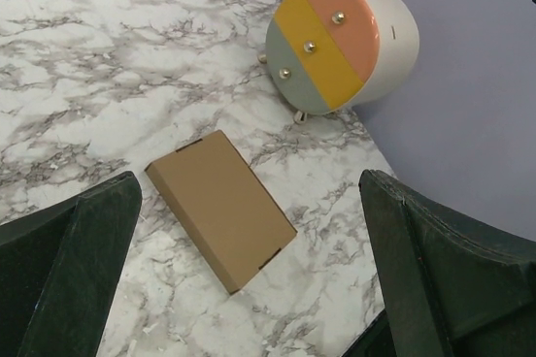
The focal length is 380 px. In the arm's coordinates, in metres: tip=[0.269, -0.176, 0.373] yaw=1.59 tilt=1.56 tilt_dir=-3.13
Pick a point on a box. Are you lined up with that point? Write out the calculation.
Box: at (220, 203)
Spot straight below the gripper: (74, 337)
Gap right in the image ~ 0.133 m
Gap up in the image ~ 0.174 m
Image right, in the arm's axes = (cos(yaw), sin(yaw)) = (cos(1.59), sin(1.59)) = (-0.019, 1.000)
Image up, in the arm's axes = (-sin(yaw), cos(yaw)) = (-1.000, -0.019)
Move = gap right * image right + gap up * image up = 0.133 * (-0.019, 1.000) + 0.174 * (-1.000, -0.019) = (-0.177, 0.130) m
Target = tip + move = (0.269, -0.176) + (-0.177, 0.130) = (0.092, -0.046) m
Distance to move = sqrt((-0.177)**2 + 0.130**2) = 0.220 m
Lined up (within 0.02 m)? 0.220 >= 0.02, so no
